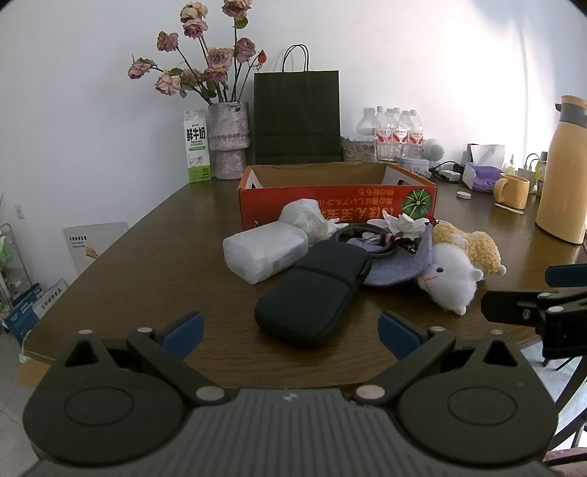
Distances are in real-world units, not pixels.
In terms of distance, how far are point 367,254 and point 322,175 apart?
358 mm

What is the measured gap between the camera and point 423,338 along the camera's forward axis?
9.3cm

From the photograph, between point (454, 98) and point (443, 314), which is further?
point (454, 98)

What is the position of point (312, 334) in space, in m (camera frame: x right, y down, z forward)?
(0.018, 0.073, 0.217)

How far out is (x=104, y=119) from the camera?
80.6 centimetres

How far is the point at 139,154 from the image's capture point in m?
0.879

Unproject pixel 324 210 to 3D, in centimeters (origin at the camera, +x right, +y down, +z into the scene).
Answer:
(5.1, -5.4, 41.8)

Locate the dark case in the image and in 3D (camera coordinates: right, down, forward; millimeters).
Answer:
(312, 290), at (20, 42, 255)

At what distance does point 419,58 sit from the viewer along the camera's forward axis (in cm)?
73.2

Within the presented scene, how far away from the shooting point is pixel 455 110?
809 millimetres

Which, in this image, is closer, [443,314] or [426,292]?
[443,314]

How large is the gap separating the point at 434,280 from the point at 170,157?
93.9 cm

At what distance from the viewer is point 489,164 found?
0.673 meters

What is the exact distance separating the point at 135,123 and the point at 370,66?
2.837 feet

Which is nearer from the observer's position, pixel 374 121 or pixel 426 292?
pixel 426 292

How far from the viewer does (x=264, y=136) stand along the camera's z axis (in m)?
0.767

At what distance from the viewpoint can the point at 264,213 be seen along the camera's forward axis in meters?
0.414

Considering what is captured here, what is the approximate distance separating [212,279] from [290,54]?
79.8cm
